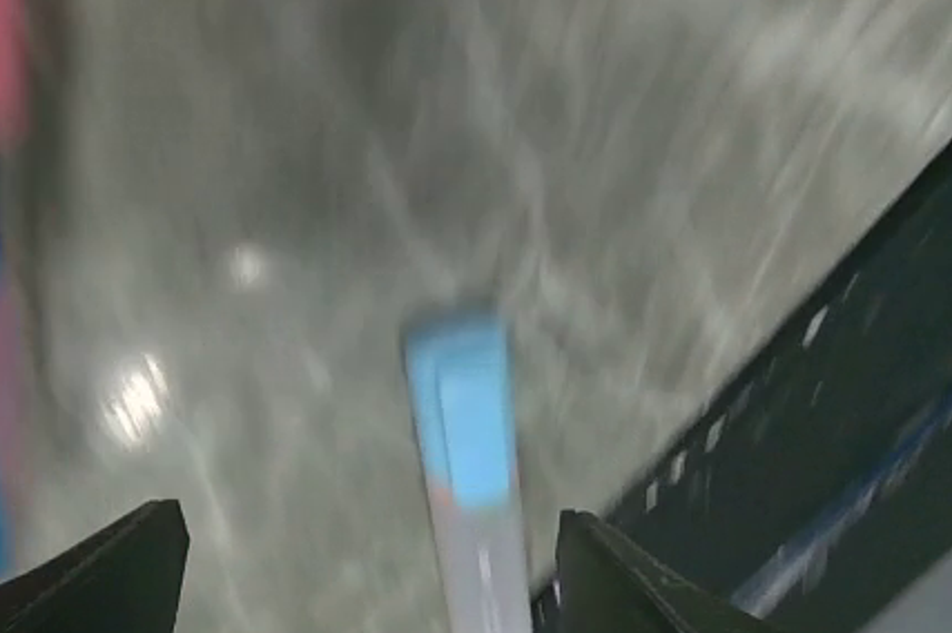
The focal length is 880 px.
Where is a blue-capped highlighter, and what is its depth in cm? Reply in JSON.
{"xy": [460, 351], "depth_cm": 19.9}
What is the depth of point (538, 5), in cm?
17.3
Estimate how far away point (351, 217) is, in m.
0.188
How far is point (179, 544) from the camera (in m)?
0.147
